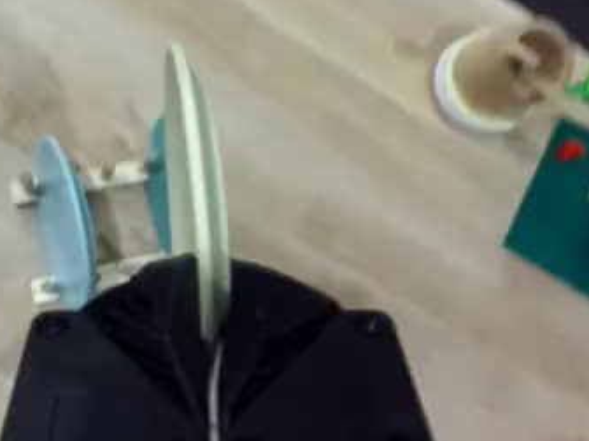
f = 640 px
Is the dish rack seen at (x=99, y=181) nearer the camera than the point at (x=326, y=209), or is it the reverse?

That would be the dish rack seen at (x=99, y=181).

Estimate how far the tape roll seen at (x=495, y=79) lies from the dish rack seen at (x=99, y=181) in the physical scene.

Roughly 28.8 cm in a straight line.

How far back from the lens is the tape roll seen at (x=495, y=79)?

Roughly 48.0 cm from the viewpoint.

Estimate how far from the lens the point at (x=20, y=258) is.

Estimated at 41.5 cm.

